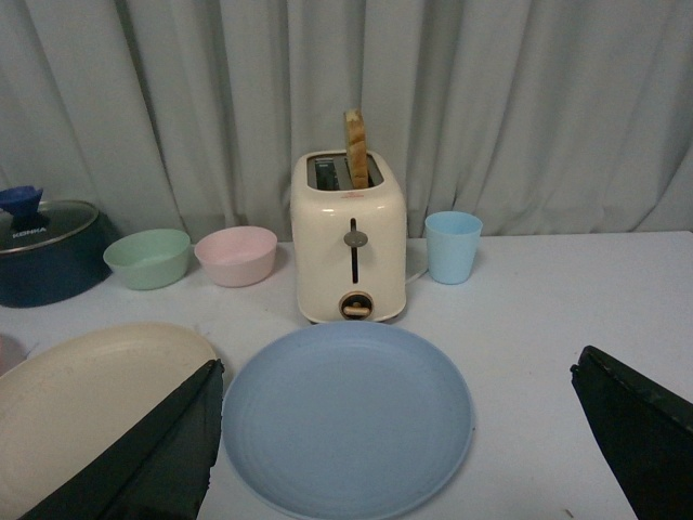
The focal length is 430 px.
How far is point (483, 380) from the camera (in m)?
0.449
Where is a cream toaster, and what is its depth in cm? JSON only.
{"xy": [350, 232], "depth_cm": 45.2}
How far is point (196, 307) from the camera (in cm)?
57.6
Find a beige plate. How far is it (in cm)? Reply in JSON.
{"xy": [70, 400], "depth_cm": 42.8}
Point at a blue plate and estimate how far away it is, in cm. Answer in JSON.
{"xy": [348, 421], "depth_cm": 40.0}
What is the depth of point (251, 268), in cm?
60.4
